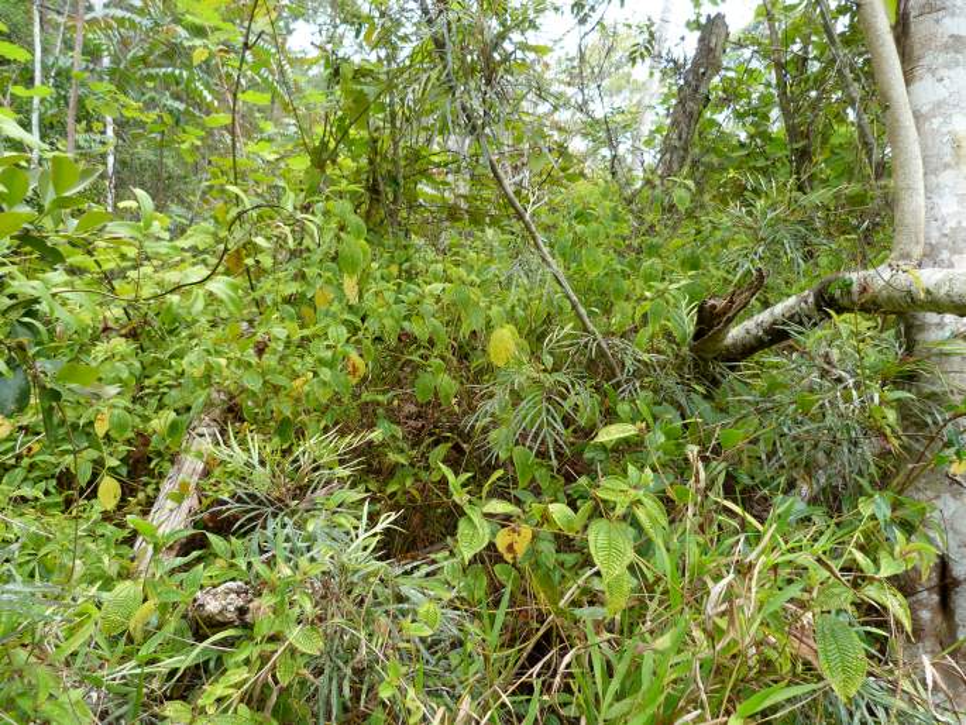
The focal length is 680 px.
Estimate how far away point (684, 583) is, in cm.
164.4
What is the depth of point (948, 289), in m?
1.830
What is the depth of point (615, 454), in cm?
228.2
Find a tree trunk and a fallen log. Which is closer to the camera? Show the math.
Tree trunk: pixel (693, 98), depth ≈ 401.4 cm
Fallen log: pixel (182, 484), depth ≈ 215.4 cm
Compare the depths: 215.4 < 401.4
Closer: fallen log
